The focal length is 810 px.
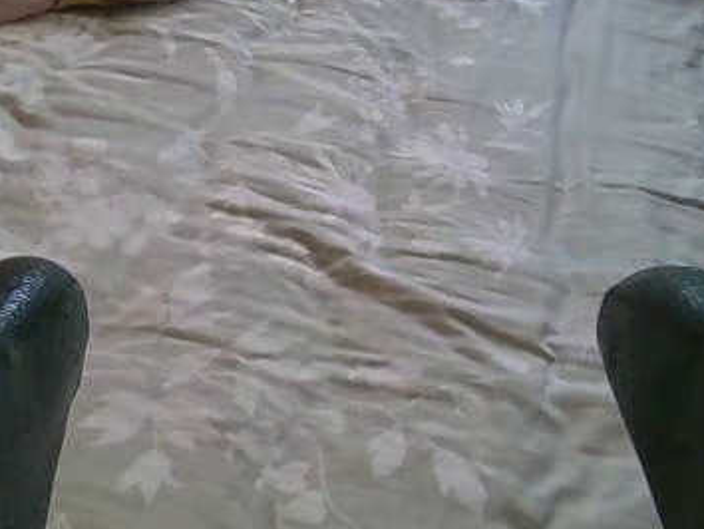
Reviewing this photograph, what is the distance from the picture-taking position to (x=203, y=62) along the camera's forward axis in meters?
0.548

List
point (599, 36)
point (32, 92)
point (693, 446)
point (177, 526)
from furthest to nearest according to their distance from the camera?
point (599, 36) → point (32, 92) → point (177, 526) → point (693, 446)

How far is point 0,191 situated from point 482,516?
11.76 inches

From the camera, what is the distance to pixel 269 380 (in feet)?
1.168

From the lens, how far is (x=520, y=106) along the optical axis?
55.8 cm

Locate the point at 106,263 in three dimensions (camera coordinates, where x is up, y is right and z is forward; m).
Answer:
(0.001, -0.125, 0.395)

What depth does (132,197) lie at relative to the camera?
0.435 m

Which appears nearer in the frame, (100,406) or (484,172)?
(100,406)

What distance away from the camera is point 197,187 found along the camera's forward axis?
448mm

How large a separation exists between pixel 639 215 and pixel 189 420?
0.968 feet

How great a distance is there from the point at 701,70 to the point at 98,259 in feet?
1.555

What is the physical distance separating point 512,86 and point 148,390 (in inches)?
14.09

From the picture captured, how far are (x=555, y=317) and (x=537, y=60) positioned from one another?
0.877ft

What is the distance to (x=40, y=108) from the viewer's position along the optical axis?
0.484 metres

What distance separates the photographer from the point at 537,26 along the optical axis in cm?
64.9

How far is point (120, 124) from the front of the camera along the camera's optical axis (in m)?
0.483

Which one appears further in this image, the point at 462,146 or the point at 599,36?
the point at 599,36

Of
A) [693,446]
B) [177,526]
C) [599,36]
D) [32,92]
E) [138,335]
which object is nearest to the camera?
[693,446]

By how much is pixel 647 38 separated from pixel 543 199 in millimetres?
251

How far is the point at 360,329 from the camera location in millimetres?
387

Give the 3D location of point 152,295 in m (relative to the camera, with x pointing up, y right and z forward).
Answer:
(-0.015, -0.098, 0.383)

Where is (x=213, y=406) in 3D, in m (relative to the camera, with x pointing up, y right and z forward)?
(-0.061, -0.060, 0.340)

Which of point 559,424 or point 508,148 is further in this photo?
point 508,148
